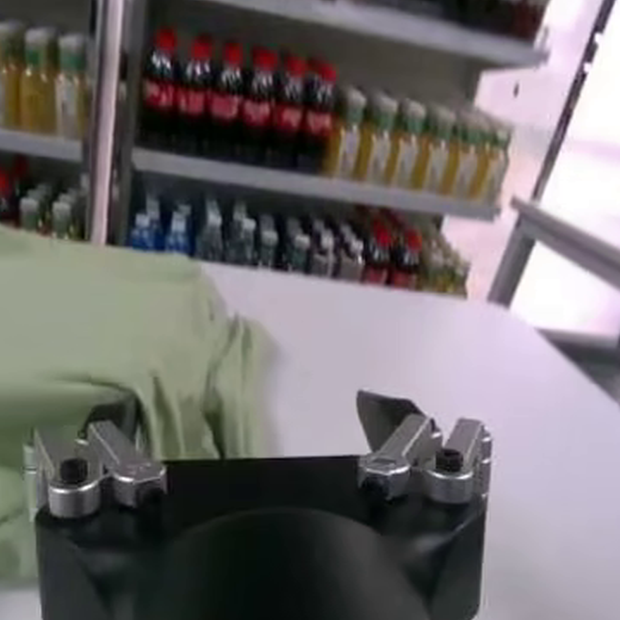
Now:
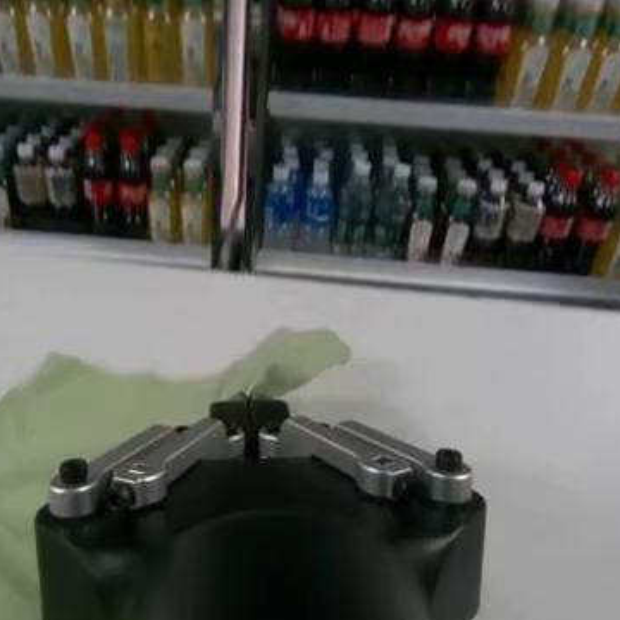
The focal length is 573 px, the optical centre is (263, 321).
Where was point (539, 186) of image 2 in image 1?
[360, 244]
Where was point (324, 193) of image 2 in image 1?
[181, 240]
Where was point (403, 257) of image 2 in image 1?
hidden
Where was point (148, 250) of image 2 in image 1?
hidden
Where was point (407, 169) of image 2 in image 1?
[252, 224]
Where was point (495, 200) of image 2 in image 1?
[324, 253]
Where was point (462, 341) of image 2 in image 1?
[246, 290]
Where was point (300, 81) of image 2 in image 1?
[161, 142]
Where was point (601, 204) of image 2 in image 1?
[407, 261]
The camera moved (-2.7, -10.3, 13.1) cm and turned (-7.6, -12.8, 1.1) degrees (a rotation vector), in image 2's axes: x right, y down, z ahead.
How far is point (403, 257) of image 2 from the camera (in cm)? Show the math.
Same point in image 1: hidden, so can't triangulate
Depth by eye ≈ 125.0 cm
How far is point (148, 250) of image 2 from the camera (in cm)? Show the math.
Same point in image 1: hidden, so can't triangulate
Depth by eye ≈ 122.2 cm
